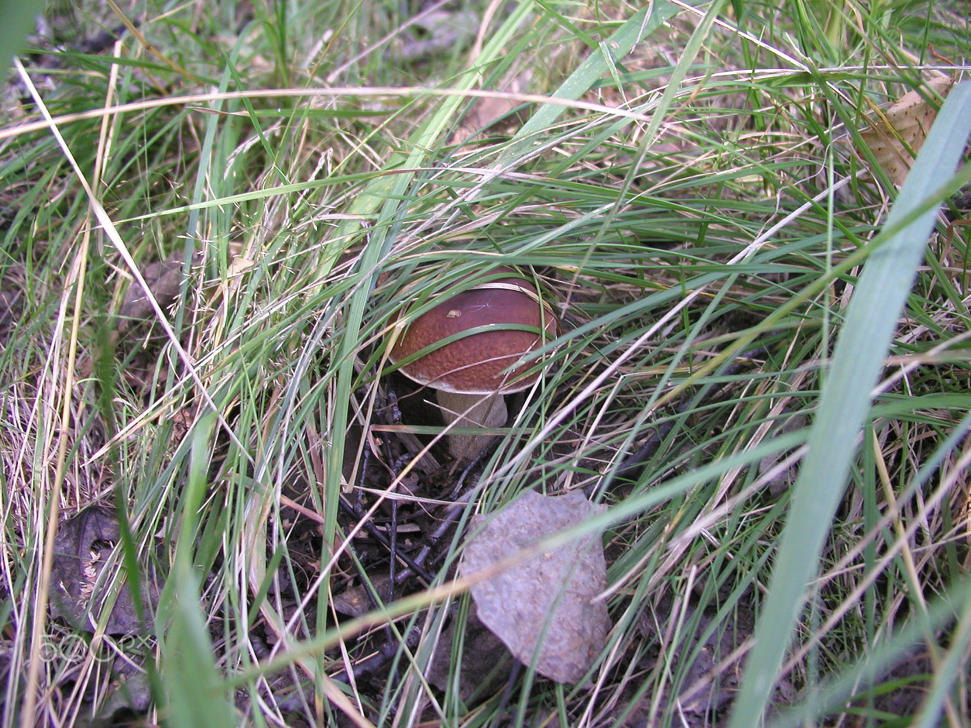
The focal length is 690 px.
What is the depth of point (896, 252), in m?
0.187
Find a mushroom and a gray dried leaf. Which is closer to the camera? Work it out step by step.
Mushroom: pixel (477, 352), depth ≈ 25.7 cm
Gray dried leaf: pixel (543, 585), depth ≈ 22.9 cm
Depths: 22.9 < 25.7
Closer to the camera: gray dried leaf
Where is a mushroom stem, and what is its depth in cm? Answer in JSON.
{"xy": [471, 418], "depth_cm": 29.2}
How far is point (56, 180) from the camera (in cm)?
35.4
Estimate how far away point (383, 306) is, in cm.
27.6
